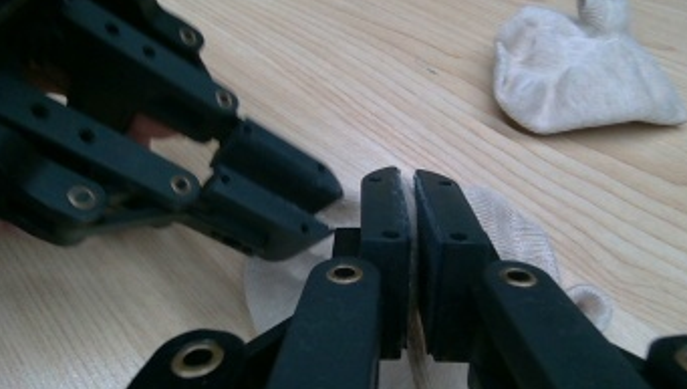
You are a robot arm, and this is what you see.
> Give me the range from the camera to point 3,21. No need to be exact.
It's 4 inches away.
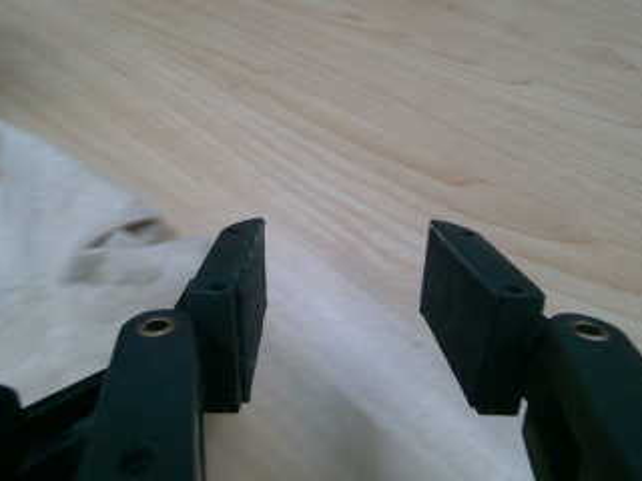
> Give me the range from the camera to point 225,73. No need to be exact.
It's 10 inches away.
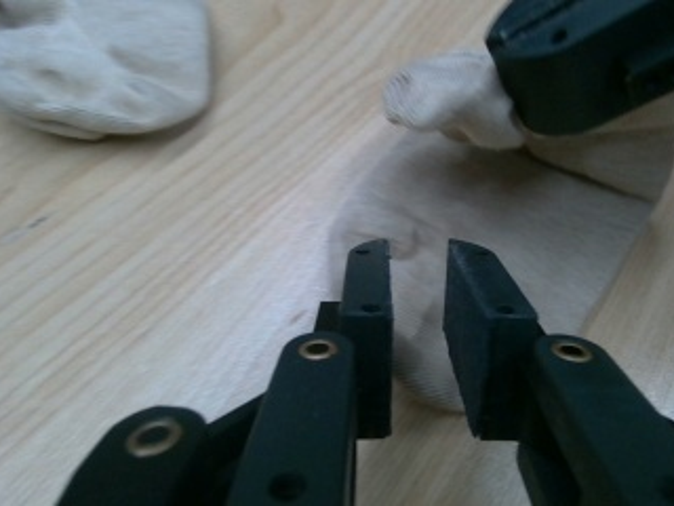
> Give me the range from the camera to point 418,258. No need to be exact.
It's 5 inches away.
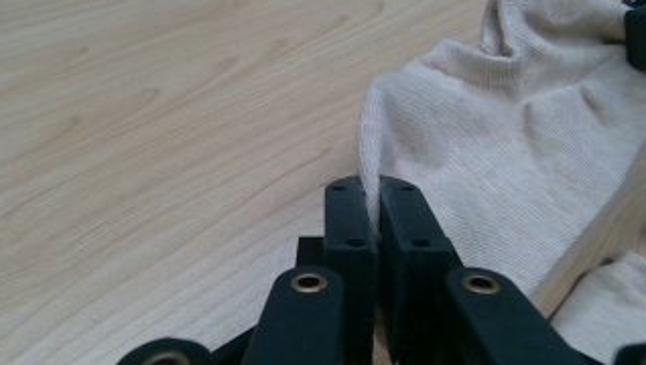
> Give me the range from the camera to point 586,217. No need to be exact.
It's 5 inches away.
